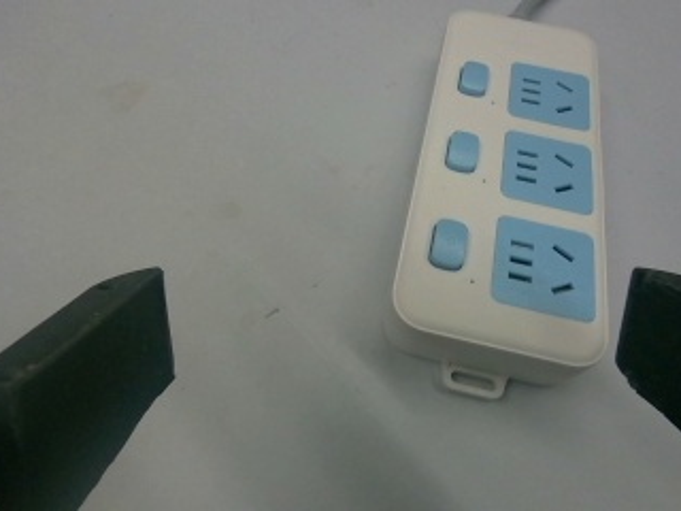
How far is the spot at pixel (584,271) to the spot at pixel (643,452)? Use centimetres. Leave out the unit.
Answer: 6.6
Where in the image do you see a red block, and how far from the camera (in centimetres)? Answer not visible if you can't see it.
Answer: not visible
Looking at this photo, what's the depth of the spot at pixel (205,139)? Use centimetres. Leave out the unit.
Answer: 21.5
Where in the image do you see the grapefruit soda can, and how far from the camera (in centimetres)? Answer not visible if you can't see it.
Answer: not visible
